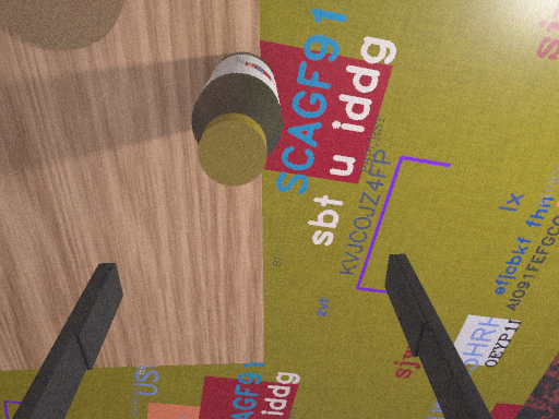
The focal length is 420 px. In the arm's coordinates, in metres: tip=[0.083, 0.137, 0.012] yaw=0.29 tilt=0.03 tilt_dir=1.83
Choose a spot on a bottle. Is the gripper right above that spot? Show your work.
Bottle: at (234, 132)
Going straight down, the gripper lands at: (256, 163)
Error right in the image ≈ -0.008 m
Error up in the image ≈ 0.030 m
Image right, in the arm's axes = (cos(yaw), sin(yaw)) = (cos(0.29), sin(0.29)) = (0.958, 0.286)
Image up, in the arm's axes = (-sin(yaw), cos(yaw)) = (-0.286, 0.958)
Move = error right × image right + error up × image up = -0.008 × (0.958, 0.286) + 0.030 × (-0.286, 0.958) = (-0.016, 0.026) m
Target = tip + move = (0.083, 0.137) + (-0.016, 0.026) = (0.067, 0.163) m
Length of the move = √((-0.016)² + 0.026²) = 0.031 m
Lined up (within 0.02 m)? 0.031 ≥ 0.02, so no
